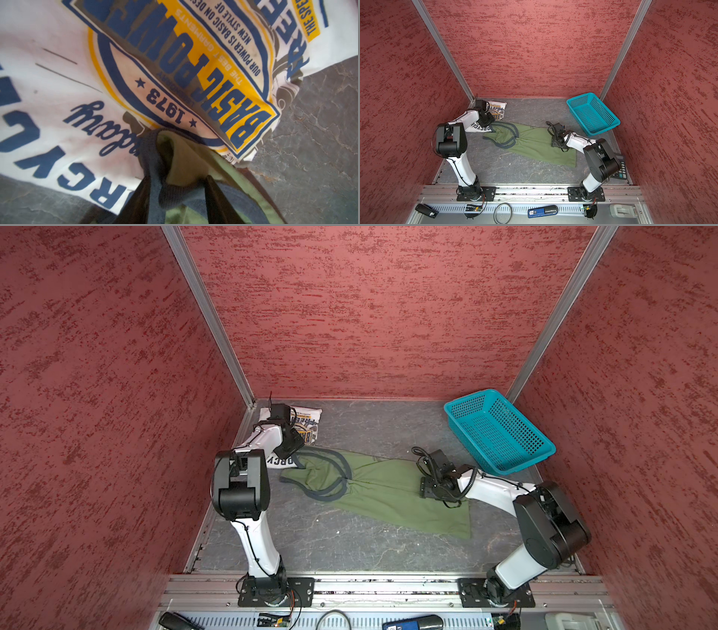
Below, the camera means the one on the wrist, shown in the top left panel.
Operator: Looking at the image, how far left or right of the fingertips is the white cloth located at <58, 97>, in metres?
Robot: Left by 0.076 metres.
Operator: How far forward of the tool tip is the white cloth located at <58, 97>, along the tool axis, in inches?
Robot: Approx. 0.6 inches.
